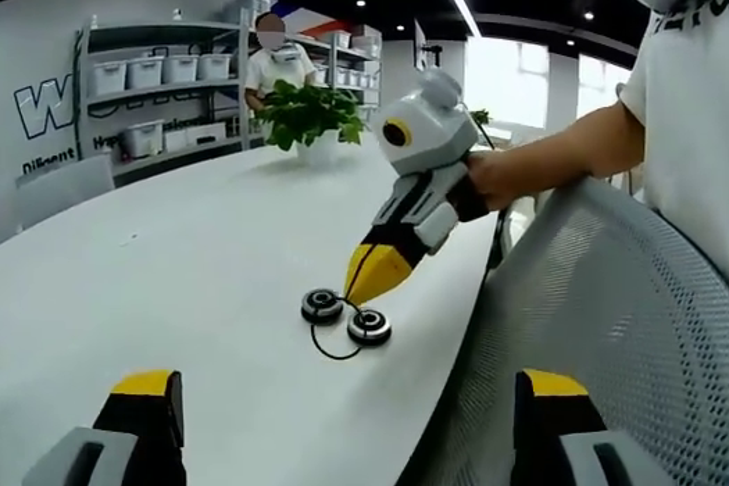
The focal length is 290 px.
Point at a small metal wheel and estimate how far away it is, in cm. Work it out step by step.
Location: (321, 304)
Opposite edges: (302, 306), (343, 306)
Size in pixels = 343 − 302 = 41 px
Real size ≈ 4.3 cm
Depth = focal length × real size / size in pixels = 290 × 4.3 / 41 = 30.4 cm
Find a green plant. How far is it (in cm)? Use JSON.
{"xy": [300, 114], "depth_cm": 85.4}
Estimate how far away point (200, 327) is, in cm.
27.5
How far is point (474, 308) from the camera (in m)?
0.357
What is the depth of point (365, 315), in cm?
28.0
